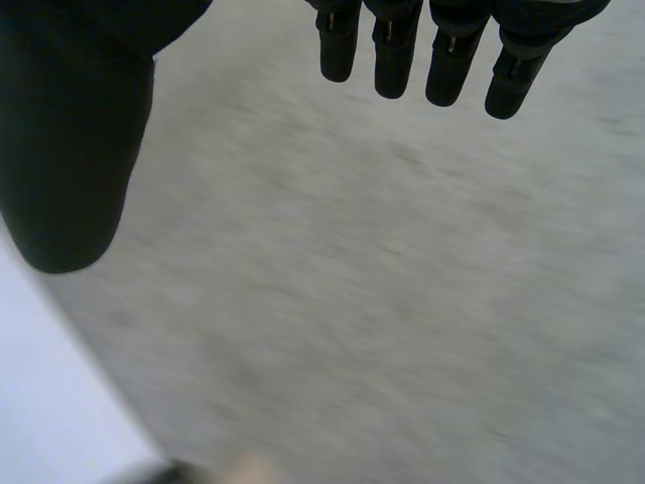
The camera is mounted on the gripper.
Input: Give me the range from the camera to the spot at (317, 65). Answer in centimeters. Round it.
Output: 65 cm.
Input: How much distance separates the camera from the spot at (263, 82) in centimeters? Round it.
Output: 65 cm.
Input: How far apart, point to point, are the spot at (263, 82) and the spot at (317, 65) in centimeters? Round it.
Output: 9 cm.
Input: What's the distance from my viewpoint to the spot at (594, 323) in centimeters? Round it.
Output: 56 cm.
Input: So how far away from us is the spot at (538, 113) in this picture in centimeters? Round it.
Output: 62 cm.
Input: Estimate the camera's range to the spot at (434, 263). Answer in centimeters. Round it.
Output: 59 cm.
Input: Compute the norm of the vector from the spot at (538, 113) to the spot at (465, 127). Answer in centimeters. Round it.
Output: 12 cm.
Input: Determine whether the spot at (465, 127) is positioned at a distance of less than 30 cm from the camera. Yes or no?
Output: No.
